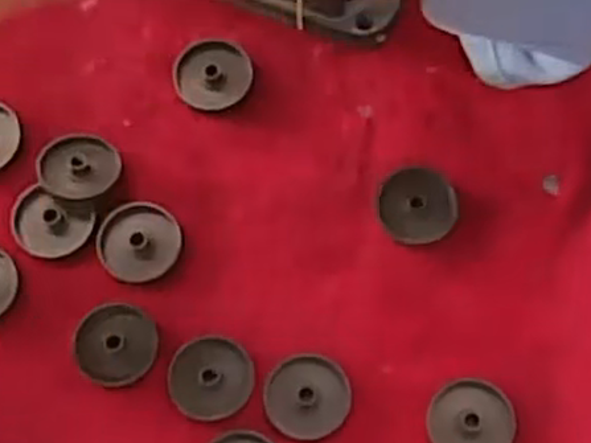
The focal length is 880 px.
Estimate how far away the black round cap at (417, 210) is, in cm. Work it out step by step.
Endpoints: (376, 204), (459, 204)
Real size ≈ 3.4 cm
Size in the image = 459 - 376 = 83 px
Depth = focal length * real size / size in the image = 880 * 3.4 / 83 = 36.0 cm
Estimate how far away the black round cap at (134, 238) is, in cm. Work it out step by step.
Endpoints: (96, 242), (183, 242)
Real size ≈ 3.6 cm
Size in the image = 183 - 96 = 87 px
Depth = focal length * real size / size in the image = 880 * 3.6 / 87 = 36.4 cm
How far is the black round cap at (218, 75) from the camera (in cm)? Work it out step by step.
Endpoints: (173, 75), (254, 75)
Real size ≈ 3.5 cm
Size in the image = 254 - 173 = 81 px
Depth = focal length * real size / size in the image = 880 * 3.5 / 81 = 38.0 cm
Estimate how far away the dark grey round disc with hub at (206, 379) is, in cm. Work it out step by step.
Endpoints: (167, 379), (255, 379)
Real size ≈ 3.5 cm
Size in the image = 255 - 167 = 88 px
Depth = focal length * real size / size in the image = 880 * 3.5 / 88 = 35.0 cm
